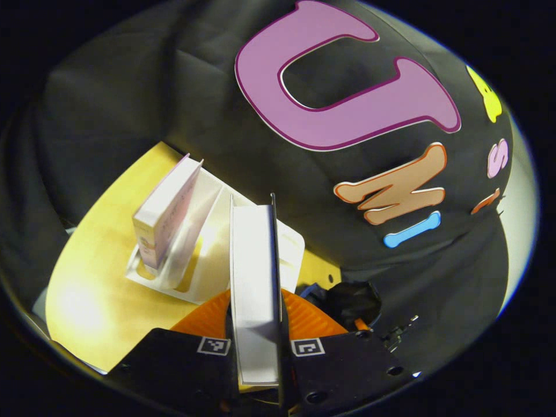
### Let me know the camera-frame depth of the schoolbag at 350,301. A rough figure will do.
553 mm

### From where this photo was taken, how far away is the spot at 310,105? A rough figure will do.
264 mm

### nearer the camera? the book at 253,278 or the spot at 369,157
the book at 253,278

